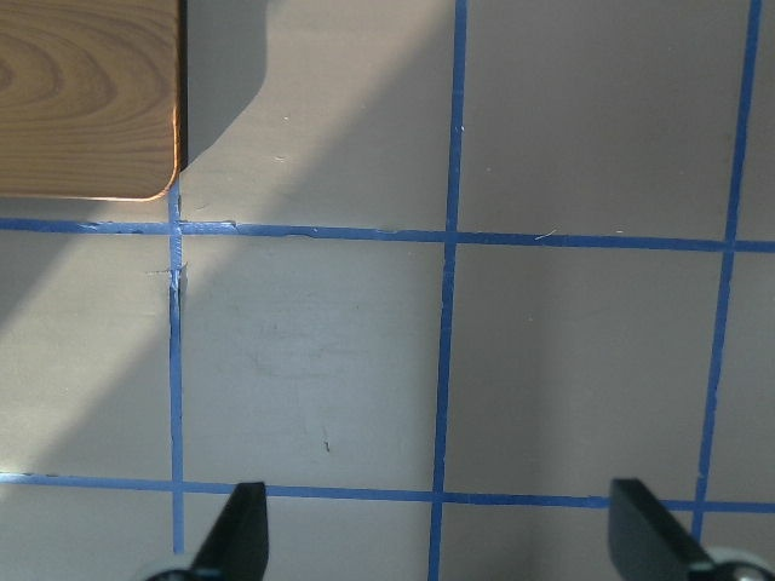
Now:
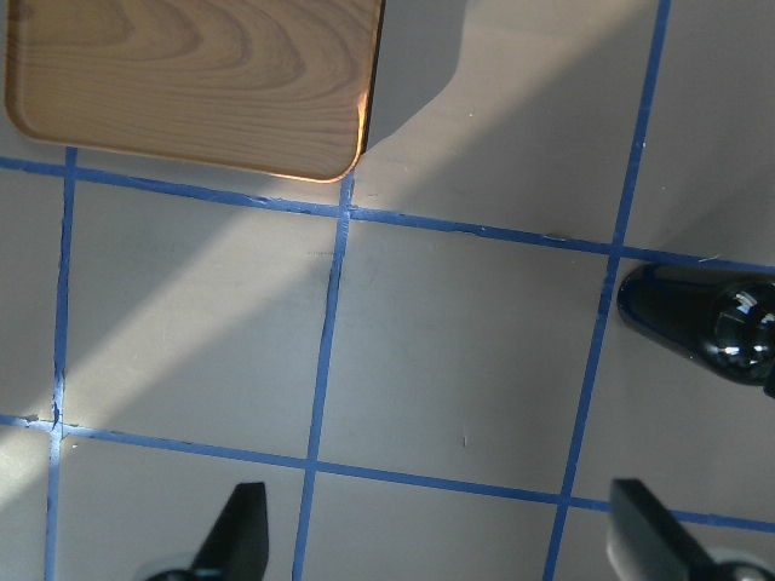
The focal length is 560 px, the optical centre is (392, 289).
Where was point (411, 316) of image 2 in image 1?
[256, 325]
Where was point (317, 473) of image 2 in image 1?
[185, 494]
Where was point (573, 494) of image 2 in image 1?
[445, 489]
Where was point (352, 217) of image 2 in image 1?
[184, 232]
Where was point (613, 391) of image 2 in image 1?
[470, 380]
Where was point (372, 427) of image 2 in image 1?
[233, 442]
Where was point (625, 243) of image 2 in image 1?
[459, 229]
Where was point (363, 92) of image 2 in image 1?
[174, 107]
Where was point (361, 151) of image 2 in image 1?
[179, 166]
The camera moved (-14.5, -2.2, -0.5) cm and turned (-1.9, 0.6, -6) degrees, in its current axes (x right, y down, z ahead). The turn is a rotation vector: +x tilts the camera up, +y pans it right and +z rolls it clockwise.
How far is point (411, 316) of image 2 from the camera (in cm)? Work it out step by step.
In image 1: (256, 325)
Lens distortion: small
With the camera's turn undone = (256, 325) rotated by (1.9, -0.6, 6) degrees = (248, 292)
Parallax in x = 248 - 411 = -163 px
Pixels from centre = 248 - 392 = -144 px
Depth = (focal length * move right - pixels from centre * move ahead) / parallax = (560 * (-14.5) - (-144) * (-0.5)) / (-163) = (-8120 - 72) / (-163) = -8192 / (-163) = 50.3 cm
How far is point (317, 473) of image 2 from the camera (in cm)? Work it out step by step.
In image 1: (185, 494)
Lens distortion: small
With the camera's turn undone = (185, 494) rotated by (1.9, -0.6, 6) degrees = (161, 451)
Parallax in x = 161 - 317 = -156 px
Pixels from centre = 161 - 392 = -231 px
Depth = (focal length * move right - pixels from centre * move ahead) / parallax = (560 * (-14.5) - (-231) * (-0.5)) / (-156) = (-8120 - 115.5) / (-156) = -8235.5 / (-156) = 52.8 cm
